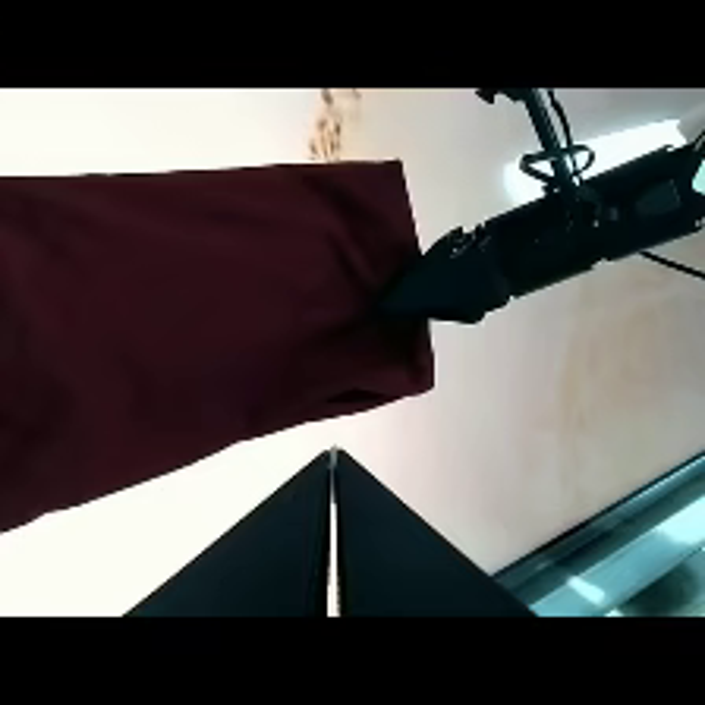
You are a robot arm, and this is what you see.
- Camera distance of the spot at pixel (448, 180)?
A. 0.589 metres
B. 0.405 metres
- A.
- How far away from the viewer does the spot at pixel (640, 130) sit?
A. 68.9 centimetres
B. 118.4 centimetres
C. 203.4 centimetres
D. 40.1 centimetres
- A.
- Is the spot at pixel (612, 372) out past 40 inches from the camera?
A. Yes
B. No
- B.
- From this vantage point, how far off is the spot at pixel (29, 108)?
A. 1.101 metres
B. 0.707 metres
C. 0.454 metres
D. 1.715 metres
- C.
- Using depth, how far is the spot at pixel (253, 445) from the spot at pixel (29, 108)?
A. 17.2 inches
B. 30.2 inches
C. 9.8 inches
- C.
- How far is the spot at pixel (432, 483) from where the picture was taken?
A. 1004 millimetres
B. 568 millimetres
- B.
